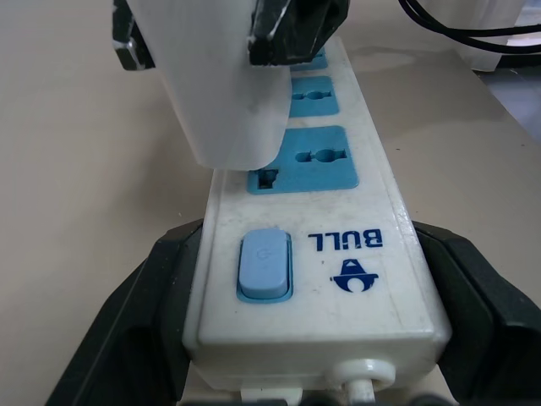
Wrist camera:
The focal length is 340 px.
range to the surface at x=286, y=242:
8.2cm.
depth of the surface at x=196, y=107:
6.7cm.
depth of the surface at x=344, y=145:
10.8cm.
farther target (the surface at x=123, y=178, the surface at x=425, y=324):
The surface at x=123, y=178.
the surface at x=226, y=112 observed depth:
6.8cm.
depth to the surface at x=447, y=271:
7.2cm.
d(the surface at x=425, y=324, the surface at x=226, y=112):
5.9cm.
